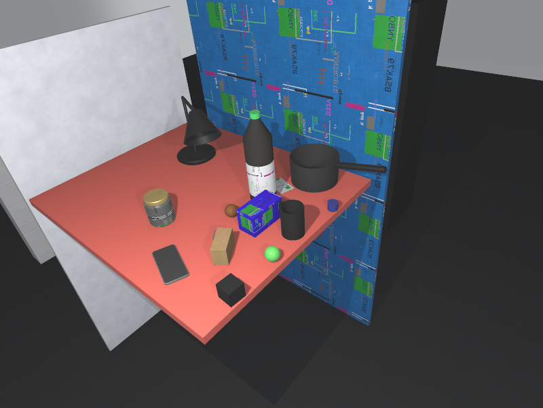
Where along the depth axis is the surface at (326,151), counting from the camera?
Answer:
1.37 m
How much more distant than the block seen at (231,290) is the jar seen at (159,207)?
Answer:
0.24 m
What's the camera's distance to the ball seen at (231,210)?
Answer:
1.20 m
The surface at (389,58) or the box seen at (222,246): which one is farther away from the camera?
Answer:
the surface at (389,58)
Give me the depth of the surface at (36,225).
Answer:
2.40 m
Depth reading at the surface at (177,158)?
Answer:
1.54 m
